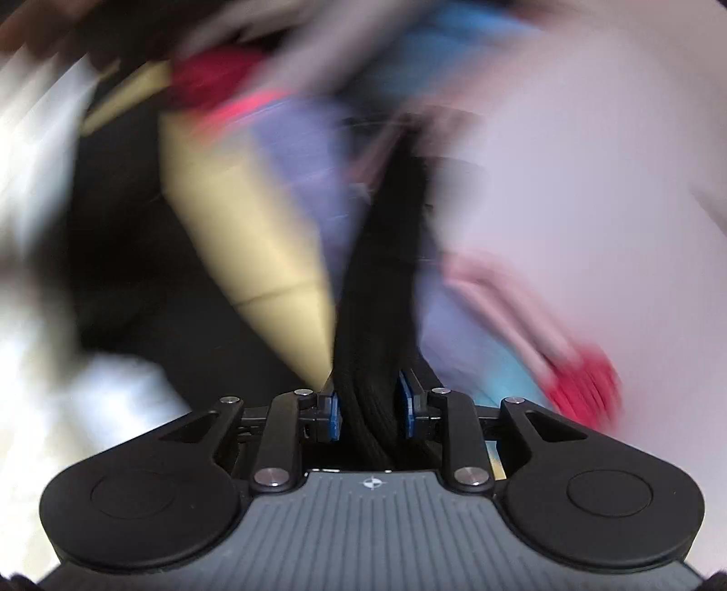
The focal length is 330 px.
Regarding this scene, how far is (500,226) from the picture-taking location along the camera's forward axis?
125.8 centimetres

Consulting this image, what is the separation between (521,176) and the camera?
3.953ft

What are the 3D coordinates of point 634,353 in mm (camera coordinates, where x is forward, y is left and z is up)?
(1041, -1046, -223)

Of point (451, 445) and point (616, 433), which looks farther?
point (616, 433)

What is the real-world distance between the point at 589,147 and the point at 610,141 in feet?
0.36

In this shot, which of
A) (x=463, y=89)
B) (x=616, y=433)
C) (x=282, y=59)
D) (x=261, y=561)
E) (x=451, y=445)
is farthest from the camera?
(x=282, y=59)

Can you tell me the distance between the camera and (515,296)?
40.74 inches

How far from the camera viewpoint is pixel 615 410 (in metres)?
0.96

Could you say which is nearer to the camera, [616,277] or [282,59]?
[616,277]

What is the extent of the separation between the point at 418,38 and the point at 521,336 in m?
1.72

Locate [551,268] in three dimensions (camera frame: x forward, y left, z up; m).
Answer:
(1.190, -0.703, 0.113)

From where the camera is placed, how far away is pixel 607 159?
1043mm

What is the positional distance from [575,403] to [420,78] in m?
1.73

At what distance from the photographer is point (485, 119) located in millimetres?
1233

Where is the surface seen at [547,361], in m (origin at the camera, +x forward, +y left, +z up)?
(1.010, -0.585, -0.210)

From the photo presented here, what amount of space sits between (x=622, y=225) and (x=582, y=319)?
1.376ft

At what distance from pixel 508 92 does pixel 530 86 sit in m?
0.10

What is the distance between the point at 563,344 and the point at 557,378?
0.475 feet

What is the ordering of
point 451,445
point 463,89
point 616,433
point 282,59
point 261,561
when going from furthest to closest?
point 282,59 > point 463,89 > point 616,433 > point 451,445 > point 261,561

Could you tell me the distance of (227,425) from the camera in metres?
0.07

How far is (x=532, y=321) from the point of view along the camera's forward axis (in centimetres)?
101.2

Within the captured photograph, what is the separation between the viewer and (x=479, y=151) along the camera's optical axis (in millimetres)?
1258

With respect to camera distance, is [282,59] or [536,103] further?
[282,59]
